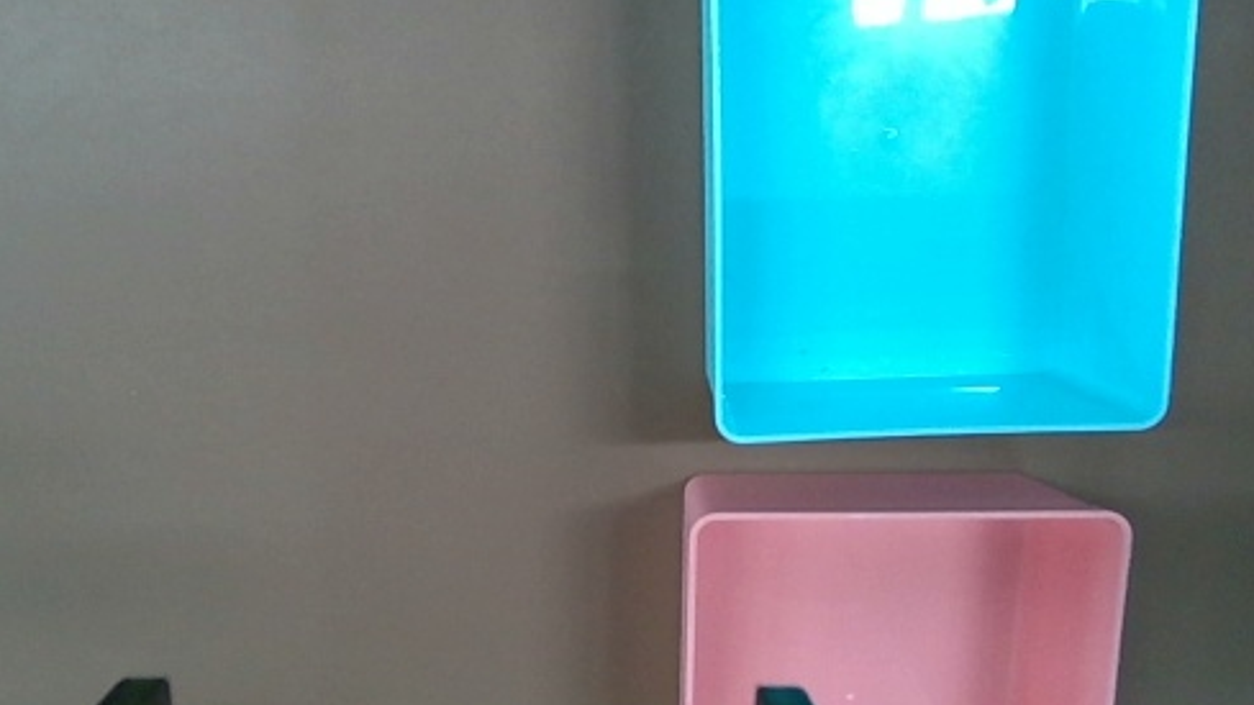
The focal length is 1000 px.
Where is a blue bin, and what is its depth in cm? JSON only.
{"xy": [942, 162], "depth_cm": 60.2}
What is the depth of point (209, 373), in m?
0.63
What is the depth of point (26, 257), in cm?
62.4
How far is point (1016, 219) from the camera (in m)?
0.61
